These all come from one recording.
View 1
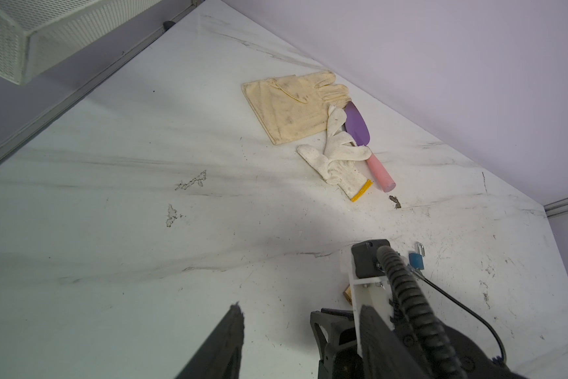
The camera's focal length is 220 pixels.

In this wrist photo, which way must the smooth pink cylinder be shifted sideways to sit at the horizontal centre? Left
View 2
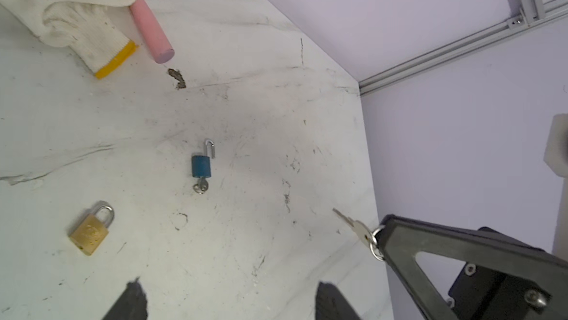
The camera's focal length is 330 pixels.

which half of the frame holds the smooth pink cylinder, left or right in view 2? Left
